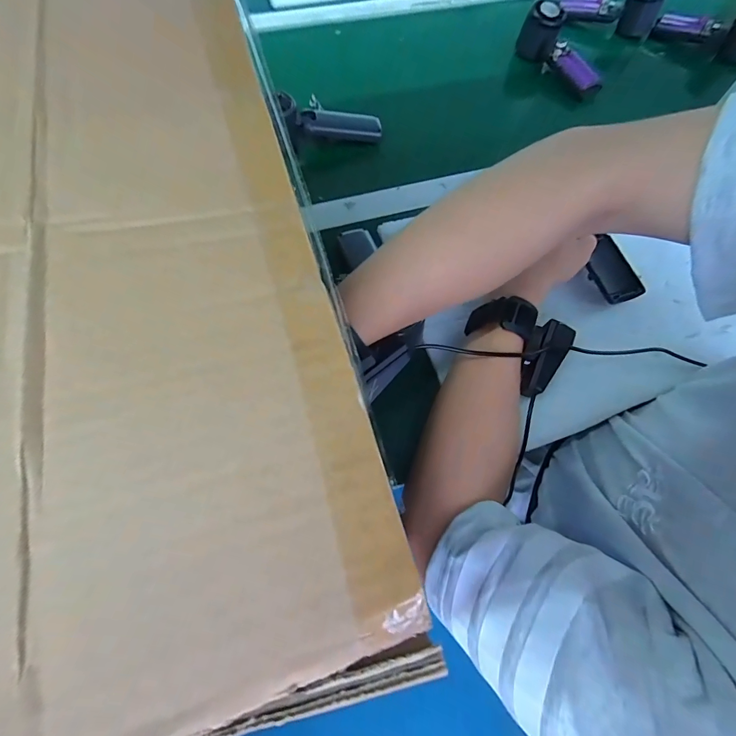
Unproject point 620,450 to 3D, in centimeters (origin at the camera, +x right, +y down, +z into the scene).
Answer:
(20.5, 6.7, 30.0)

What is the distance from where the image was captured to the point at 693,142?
200 mm

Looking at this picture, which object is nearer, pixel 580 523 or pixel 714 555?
pixel 714 555

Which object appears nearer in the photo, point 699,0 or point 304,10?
point 304,10

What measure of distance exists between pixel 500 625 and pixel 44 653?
194 mm

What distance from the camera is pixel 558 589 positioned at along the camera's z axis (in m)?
0.188

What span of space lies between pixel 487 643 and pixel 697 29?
3.096 feet

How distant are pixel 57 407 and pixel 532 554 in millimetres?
232

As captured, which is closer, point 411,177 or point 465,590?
point 465,590

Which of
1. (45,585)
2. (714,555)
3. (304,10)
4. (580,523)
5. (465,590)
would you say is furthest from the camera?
(304,10)

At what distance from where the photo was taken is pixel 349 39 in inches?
23.94

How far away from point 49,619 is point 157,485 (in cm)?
4.0

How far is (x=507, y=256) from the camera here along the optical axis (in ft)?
0.812

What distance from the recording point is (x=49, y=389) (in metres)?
0.120

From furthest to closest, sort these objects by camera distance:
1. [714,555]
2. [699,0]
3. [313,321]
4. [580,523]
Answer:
[699,0], [580,523], [714,555], [313,321]

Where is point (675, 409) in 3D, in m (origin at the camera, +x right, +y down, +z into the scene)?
(0.242, 0.033, 0.292)

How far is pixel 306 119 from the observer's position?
465 millimetres

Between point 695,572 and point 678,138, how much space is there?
0.230 m

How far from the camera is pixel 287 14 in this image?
24.46 inches

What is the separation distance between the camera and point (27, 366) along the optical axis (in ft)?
0.403

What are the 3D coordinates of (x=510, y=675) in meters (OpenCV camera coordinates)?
(0.072, 0.154, 0.186)

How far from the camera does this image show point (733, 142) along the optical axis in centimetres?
17.4
